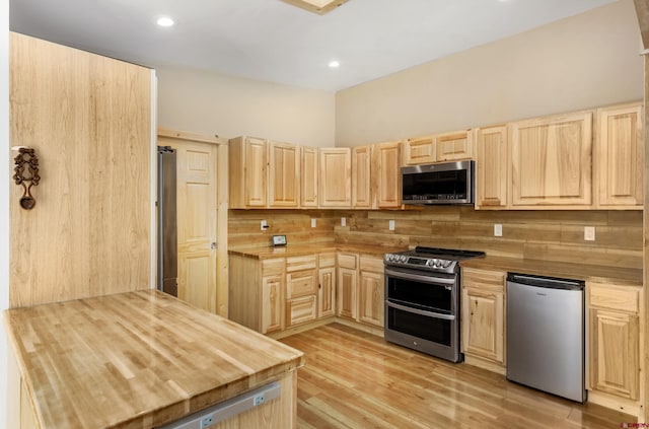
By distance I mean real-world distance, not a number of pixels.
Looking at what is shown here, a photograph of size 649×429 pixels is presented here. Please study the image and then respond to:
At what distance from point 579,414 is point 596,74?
8.65 feet

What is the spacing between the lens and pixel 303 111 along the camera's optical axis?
501cm

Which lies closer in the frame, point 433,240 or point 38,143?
point 38,143

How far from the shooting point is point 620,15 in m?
2.92

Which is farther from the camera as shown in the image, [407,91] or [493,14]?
[407,91]

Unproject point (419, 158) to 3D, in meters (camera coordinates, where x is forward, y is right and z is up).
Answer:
(3.90, 1.00, 0.59)

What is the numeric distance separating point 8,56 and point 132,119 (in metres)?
0.61

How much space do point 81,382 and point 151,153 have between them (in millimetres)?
1569

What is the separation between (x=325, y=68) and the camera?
428cm

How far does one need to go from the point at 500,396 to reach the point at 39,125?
3.47 m

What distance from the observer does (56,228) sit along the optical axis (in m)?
2.00

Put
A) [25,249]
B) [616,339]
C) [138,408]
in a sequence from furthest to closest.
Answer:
1. [616,339]
2. [25,249]
3. [138,408]

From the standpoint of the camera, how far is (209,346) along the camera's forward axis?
1.38m

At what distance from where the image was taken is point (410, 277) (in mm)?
3594

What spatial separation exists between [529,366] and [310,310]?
87.1 inches

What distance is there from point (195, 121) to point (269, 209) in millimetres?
1307

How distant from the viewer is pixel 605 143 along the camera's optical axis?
276cm

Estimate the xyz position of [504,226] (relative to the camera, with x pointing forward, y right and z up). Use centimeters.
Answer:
(358, 175, -12)

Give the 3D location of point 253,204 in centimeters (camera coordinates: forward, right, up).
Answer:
(408, -79, 11)

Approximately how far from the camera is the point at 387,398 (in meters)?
2.74

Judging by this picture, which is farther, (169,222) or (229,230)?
(229,230)

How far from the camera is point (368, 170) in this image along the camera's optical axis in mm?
4371

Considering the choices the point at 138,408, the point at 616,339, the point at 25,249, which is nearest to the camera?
the point at 138,408
